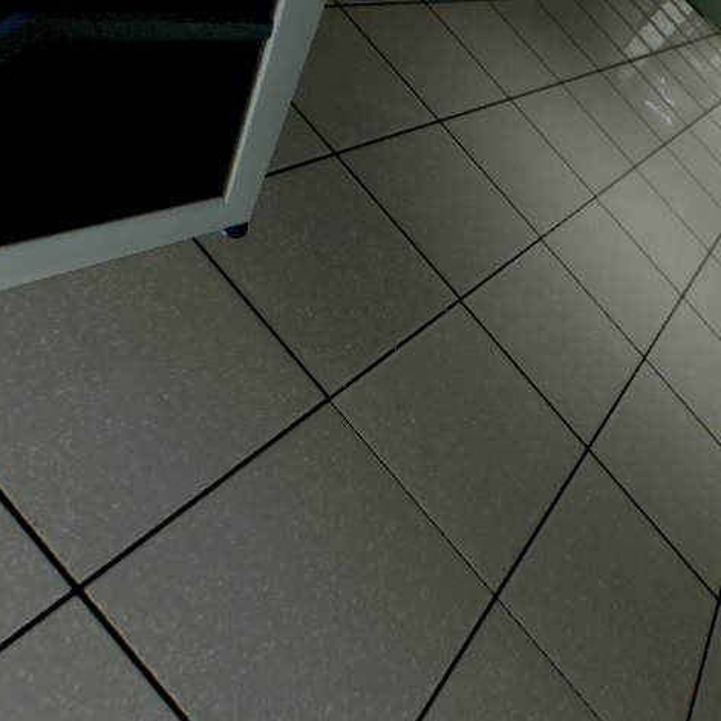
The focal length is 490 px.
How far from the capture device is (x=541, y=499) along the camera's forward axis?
107cm

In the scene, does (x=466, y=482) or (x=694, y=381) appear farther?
(x=694, y=381)

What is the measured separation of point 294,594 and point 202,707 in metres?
0.19

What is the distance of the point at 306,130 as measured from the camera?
1312mm

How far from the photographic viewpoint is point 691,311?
5.93 ft

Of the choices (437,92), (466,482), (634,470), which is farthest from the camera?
(437,92)

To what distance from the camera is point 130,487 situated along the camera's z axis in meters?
0.74

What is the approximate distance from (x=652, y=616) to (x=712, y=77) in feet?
13.6

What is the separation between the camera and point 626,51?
2927 mm

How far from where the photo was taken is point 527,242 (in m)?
1.53

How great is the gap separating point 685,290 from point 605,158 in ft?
2.16

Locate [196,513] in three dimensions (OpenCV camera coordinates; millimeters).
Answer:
(-255, 242, 761)

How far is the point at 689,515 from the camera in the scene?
127 cm

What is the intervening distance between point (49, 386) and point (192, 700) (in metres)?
0.50

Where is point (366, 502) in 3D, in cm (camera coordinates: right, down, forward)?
(1, 27, 89)

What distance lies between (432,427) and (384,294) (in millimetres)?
336

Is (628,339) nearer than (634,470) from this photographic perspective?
No

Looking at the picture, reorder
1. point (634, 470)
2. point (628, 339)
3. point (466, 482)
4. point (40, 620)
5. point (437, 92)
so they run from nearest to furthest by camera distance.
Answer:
point (40, 620)
point (466, 482)
point (634, 470)
point (628, 339)
point (437, 92)

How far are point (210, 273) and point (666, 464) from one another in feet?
4.22

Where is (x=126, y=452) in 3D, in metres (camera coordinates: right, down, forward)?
(-0.36, 0.14, 0.76)

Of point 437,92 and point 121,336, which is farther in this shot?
point 437,92

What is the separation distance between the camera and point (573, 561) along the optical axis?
1.03m

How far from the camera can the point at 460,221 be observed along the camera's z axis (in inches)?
56.1
